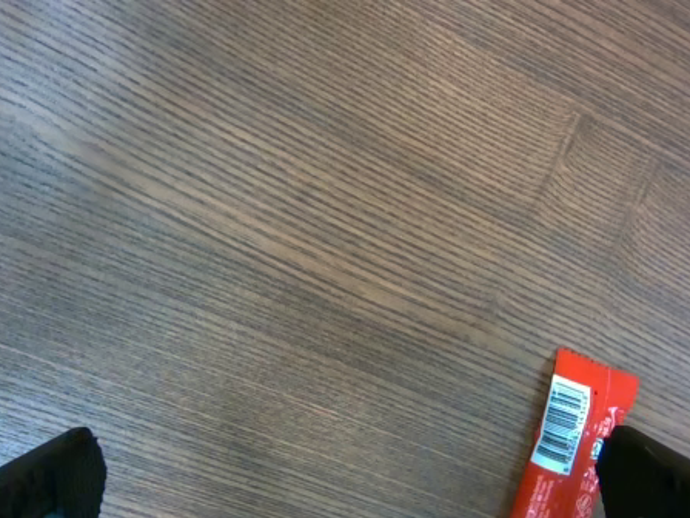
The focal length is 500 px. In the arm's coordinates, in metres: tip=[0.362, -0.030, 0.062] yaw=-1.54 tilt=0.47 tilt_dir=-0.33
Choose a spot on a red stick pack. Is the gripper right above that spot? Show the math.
Red stick pack: at (593, 390)
Going straight down, the gripper lands at: (313, 375)
Gap right in the image ≈ 0.102 m
Gap up in the image ≈ -0.007 m
Image right, in the arm's axes = (cos(yaw), sin(yaw)) = (cos(-1.54), sin(-1.54)) = (0.031, -1.000)
Image up, in the arm's axes = (-sin(yaw), cos(yaw)) = (1.000, 0.031)
Move = gap right × image right + gap up × image up = 0.102 × (0.031, -1.000) + (-0.007) × (1.000, 0.031) = (-0.004, -0.102) m
New position = tip + move = (0.362, -0.030) + (-0.004, -0.102) = (0.358, -0.132) m
Length of the move = √((-0.004)² + (-0.102)²) = 0.102 m
Lined up (within 0.02 m)? 0.102 ≥ 0.02, so no
